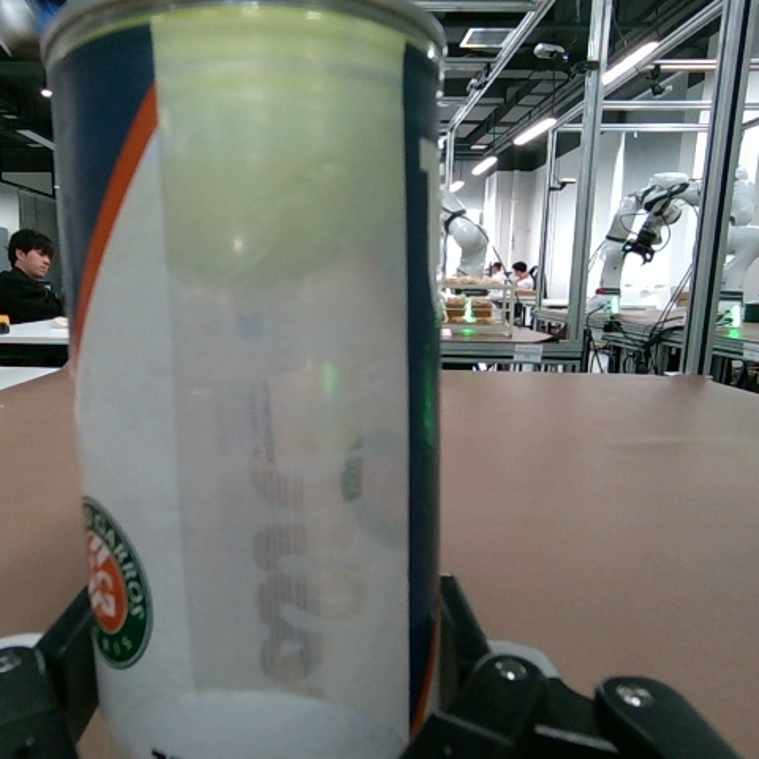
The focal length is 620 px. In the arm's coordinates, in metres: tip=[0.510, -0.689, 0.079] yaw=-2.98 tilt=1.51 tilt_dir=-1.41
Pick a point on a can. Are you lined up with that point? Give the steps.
Can: pixel (263, 394)
Spot straight below the gripper: below the picture
Gap right in the picture ≈ 0.002 m
Gap up in the picture ≈ -0.060 m, ignoring height (the point only appears above the landing spot because of the viewpoint)
Picture right, in the arm's axes = (cos(yaw), sin(yaw)) = (cos(-2.98), sin(-2.98)) = (-0.987, -0.161)
Picture up, in the arm's axes = (-sin(yaw), cos(yaw)) = (0.161, -0.987)
Move = gap right × picture right + gap up × picture up = 0.002 × (-0.987, -0.161) + (-0.060) × (0.161, -0.987) = (-0.012, 0.059) m
Target = tip + move = (0.510, -0.689) + (-0.012, 0.059) = (0.498, -0.630) m
Length of the move = √((-0.012)² + 0.059²) = 0.060 m
Lined up (within 0.02 m)? 0.060 ≥ 0.02, so no
